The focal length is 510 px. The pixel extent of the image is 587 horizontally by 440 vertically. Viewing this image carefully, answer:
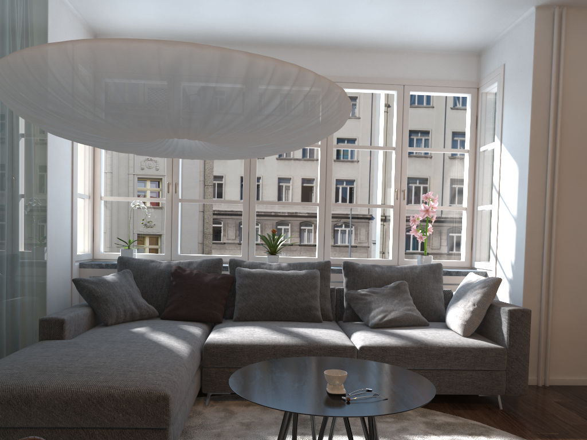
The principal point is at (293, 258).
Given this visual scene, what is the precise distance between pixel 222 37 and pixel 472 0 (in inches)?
81.0

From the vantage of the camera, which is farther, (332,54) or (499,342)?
(332,54)

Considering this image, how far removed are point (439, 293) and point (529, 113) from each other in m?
1.50

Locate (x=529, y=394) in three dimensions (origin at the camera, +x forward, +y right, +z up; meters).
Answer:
(3.57, 1.67, -0.96)

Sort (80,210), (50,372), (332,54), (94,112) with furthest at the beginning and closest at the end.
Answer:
(80,210), (332,54), (50,372), (94,112)

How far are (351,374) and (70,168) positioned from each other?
2913mm

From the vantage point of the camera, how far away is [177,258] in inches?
179

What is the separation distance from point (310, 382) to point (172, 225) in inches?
112

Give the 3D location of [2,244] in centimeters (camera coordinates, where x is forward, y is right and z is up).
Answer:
(296, -170, 8)

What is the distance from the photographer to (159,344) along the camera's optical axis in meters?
2.87

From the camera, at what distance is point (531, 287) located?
3.79 meters

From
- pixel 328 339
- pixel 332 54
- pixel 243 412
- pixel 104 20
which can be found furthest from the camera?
pixel 332 54

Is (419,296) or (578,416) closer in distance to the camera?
(578,416)

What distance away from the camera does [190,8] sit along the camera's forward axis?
152 inches

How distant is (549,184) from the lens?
3.72 meters

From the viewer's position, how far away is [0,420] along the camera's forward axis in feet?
6.77

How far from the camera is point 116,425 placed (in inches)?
82.6

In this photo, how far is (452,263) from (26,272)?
350cm

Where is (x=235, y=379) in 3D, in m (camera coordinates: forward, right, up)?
(2.10, -0.24, -0.50)

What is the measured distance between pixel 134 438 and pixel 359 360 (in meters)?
1.08

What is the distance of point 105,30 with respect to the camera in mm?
4316

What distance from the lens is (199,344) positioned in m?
3.15

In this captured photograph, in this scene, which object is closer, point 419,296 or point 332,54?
point 419,296
